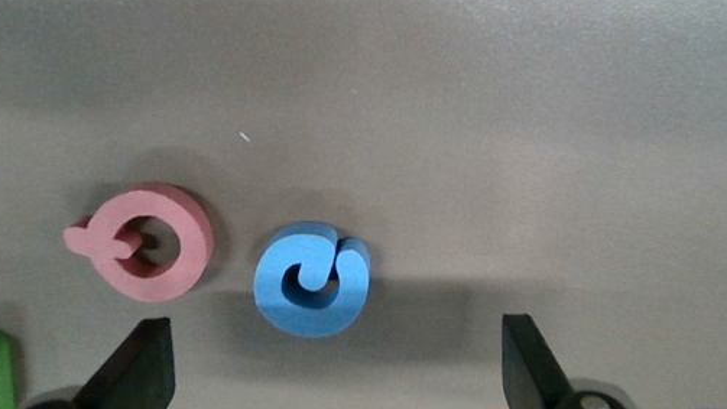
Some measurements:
Query: To slide the pink q-like letter at pixel (x=145, y=240) toward the centre of the photo, which side of it should you push on, left or right?
Result: left
Query: If you reflected this image in a mirror held along its bottom edge, would the reflection show the pink q-like letter at pixel (x=145, y=240) to the right or left of the blue round letter at pixel (x=314, y=281)?
Result: left
